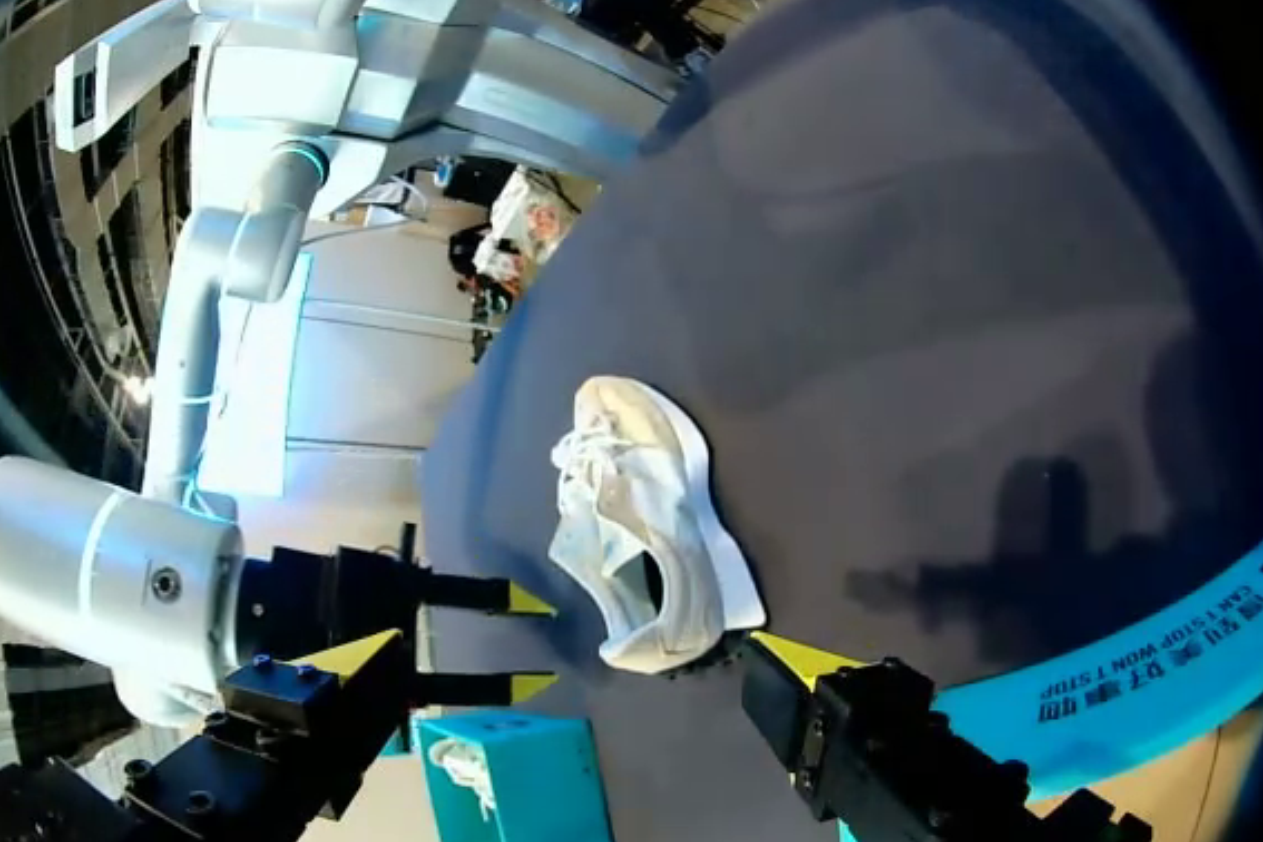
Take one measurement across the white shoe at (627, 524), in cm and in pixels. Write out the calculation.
Actual size: about 13.7 cm
Edge pixels: (548, 553), (708, 496)
Size in the image = sqrt((708 - 548)^2 + (553 - 496)^2) = 170 px
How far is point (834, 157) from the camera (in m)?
0.278
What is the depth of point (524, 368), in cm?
71.6
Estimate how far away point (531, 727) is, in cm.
51.5
